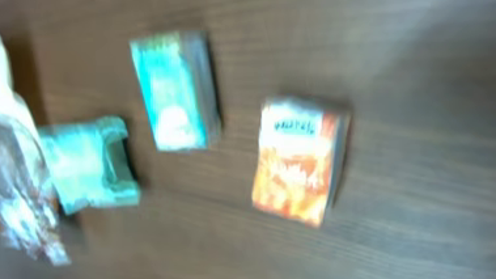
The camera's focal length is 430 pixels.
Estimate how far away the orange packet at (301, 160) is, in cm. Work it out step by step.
True size: about 5.2 cm
Opposite edges: (259, 153), (339, 168)
Size in the image = sqrt((339 - 259)^2 + (168 - 153)^2) = 81 px
Distance from the camera = focal length * true size / size in the image = 430 * 5.2 / 81 = 27.6 cm
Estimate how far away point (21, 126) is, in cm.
40.1
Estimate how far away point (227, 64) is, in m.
0.29
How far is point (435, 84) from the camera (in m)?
0.24
